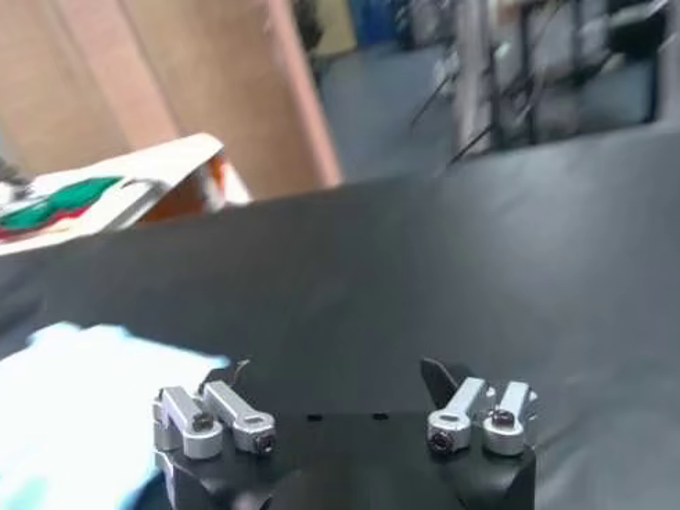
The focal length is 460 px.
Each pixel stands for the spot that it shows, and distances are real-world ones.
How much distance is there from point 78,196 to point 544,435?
987mm

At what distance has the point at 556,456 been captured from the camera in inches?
9.44

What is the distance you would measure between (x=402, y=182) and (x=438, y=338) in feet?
0.959

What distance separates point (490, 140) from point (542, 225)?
2148 mm

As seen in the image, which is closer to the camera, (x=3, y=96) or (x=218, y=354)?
(x=218, y=354)

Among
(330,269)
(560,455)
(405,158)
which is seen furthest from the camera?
(405,158)

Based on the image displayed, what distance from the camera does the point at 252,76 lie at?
6.118ft

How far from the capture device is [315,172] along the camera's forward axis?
2111 millimetres

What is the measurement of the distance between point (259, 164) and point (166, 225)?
133.8 cm

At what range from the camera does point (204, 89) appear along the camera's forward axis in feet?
5.971

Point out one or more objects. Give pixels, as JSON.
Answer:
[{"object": "shirt", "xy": [22, 415]}]

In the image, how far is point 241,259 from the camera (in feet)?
1.776

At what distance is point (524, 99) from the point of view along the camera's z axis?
2.103 metres

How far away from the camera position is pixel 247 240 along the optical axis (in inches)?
22.86

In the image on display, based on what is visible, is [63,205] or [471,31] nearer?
[63,205]

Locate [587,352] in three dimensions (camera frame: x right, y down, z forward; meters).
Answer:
(0.156, 0.062, 0.293)

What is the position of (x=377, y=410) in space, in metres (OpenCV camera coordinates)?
(0.024, 0.103, 0.301)

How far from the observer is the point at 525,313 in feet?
1.107
